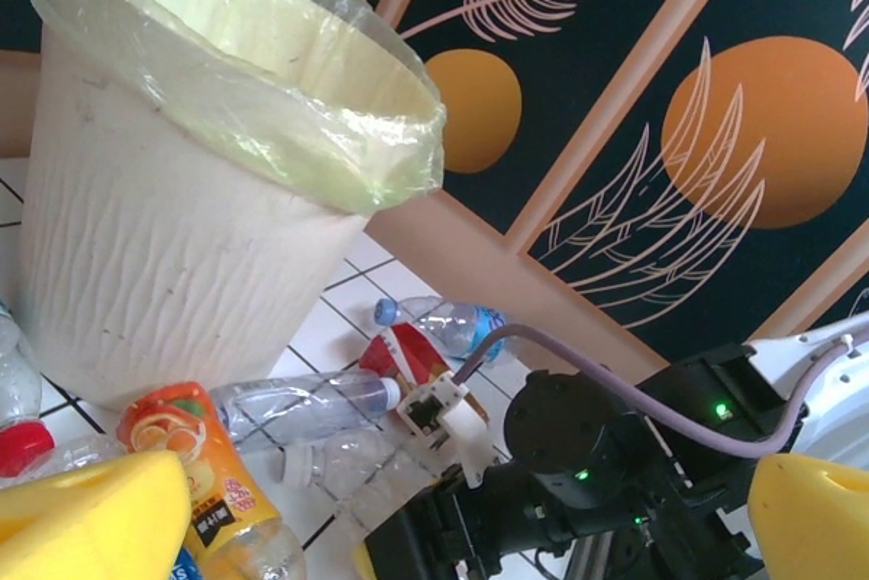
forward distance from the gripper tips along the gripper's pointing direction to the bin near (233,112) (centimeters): 24
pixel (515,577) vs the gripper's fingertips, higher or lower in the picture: lower
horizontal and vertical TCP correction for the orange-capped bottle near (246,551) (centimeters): left 14; down 24
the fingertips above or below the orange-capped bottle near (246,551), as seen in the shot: above
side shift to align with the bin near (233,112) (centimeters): left 12
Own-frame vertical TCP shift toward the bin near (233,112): up
